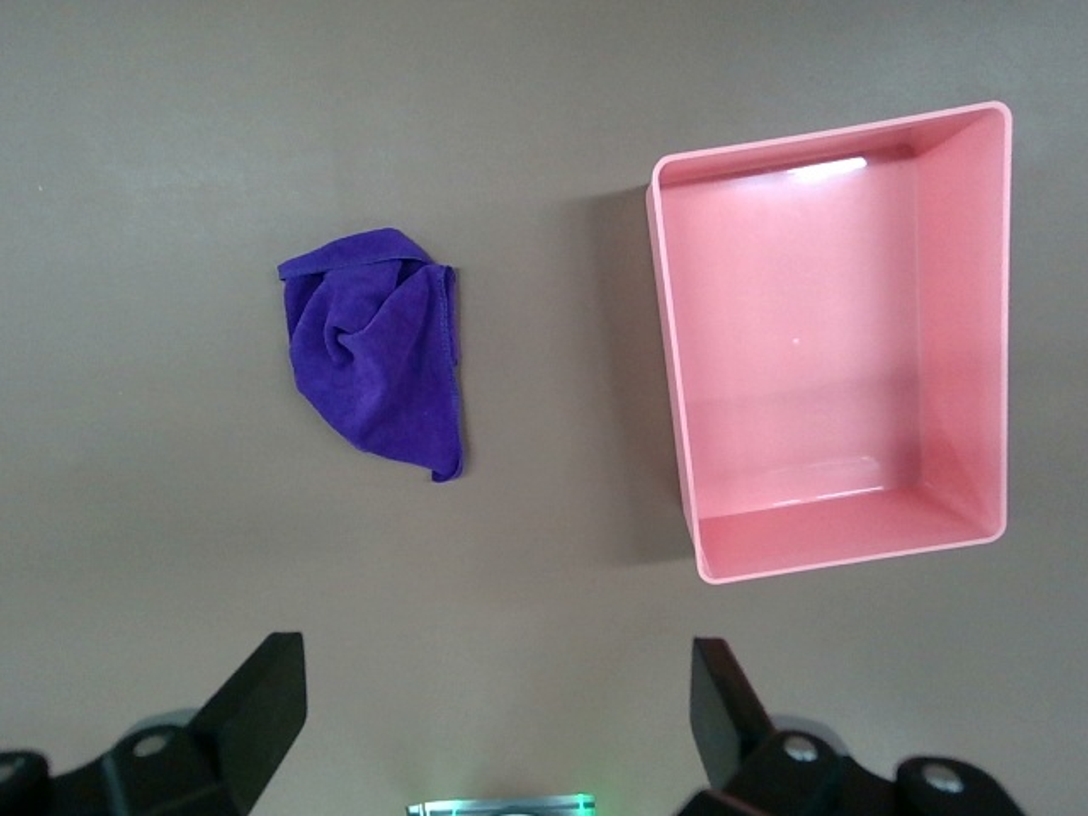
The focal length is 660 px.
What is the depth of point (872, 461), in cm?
59.3
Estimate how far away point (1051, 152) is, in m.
0.533
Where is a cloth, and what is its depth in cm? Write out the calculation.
Pixel: (371, 330)
Opposite edges: (365, 232), (375, 453)
Span in pixels = sqrt((375 - 365)^2 + (453 - 232)^2) = 221 px
True span: about 18.4 cm
Depth = focal length * true span / span in pixels = 660 * 18.4 / 221 = 55.0 cm
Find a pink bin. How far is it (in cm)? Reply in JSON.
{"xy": [833, 262], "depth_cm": 55.3}
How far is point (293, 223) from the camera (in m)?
0.547
